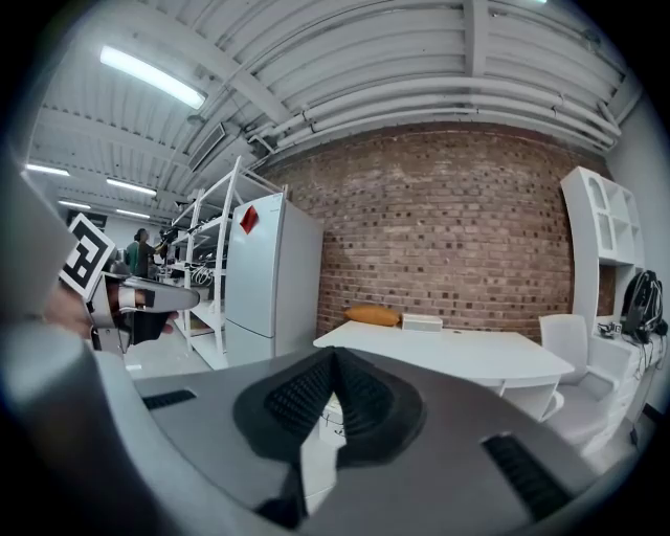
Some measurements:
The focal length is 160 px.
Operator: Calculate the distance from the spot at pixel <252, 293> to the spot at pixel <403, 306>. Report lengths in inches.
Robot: Around 40.6 in, point to point.
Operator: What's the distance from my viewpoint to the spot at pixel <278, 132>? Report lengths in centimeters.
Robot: 128.7 cm from the camera.
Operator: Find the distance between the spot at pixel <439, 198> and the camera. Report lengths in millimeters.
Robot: Roughly 1019 mm.
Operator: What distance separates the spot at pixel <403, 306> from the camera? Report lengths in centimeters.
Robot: Around 109.5 cm.
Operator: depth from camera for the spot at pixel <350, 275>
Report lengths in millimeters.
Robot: The depth is 1286 mm.
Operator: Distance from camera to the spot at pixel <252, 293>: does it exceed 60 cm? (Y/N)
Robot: Y
